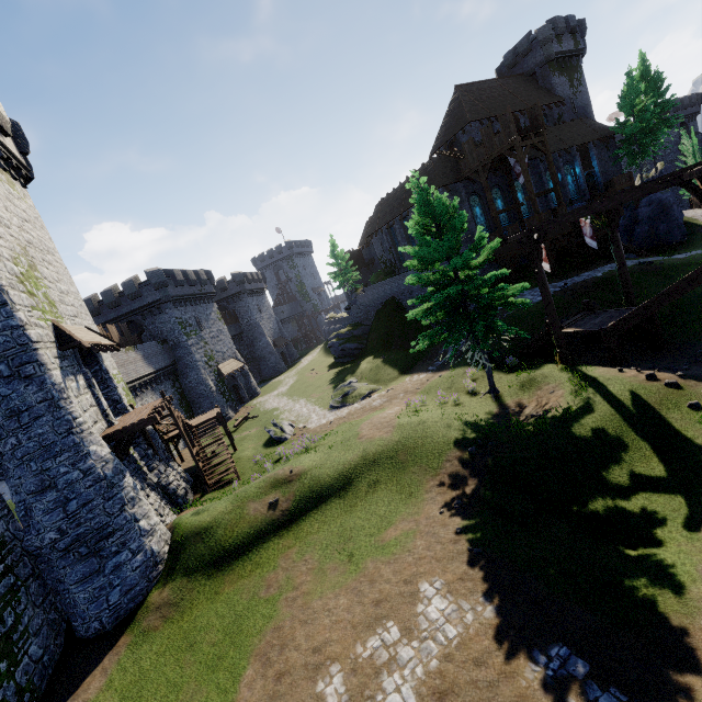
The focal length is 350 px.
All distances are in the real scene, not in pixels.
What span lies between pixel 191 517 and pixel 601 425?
53.5 ft

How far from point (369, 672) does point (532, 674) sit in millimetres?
3337

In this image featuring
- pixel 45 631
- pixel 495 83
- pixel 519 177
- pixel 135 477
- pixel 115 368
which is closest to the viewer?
pixel 45 631

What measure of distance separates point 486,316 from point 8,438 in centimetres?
1834

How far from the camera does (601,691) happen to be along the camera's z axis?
18.9 feet

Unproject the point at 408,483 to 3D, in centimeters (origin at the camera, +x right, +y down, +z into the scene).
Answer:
(230, 528, 1403)

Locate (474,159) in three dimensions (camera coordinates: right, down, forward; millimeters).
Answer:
(10563, -16385, 30047)

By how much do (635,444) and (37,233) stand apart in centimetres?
2711

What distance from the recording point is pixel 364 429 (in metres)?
19.1

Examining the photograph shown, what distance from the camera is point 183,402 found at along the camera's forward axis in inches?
1403

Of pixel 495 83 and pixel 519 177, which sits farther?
pixel 495 83

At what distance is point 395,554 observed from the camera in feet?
35.4

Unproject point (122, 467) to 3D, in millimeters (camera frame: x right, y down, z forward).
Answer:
(-8715, 4451, 13375)

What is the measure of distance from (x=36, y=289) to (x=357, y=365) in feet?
87.6

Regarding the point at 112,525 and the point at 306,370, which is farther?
the point at 306,370

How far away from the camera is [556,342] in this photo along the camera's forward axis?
16.5 meters

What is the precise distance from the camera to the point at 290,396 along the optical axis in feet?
125

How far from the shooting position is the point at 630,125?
37.0 m

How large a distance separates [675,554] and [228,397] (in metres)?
39.0

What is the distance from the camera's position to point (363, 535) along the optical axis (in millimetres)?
12383

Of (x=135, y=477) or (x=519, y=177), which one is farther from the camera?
(x=519, y=177)

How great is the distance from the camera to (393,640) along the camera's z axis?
26.6 feet

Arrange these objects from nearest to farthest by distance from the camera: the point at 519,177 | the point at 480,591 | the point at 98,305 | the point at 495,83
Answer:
the point at 480,591 → the point at 519,177 → the point at 98,305 → the point at 495,83
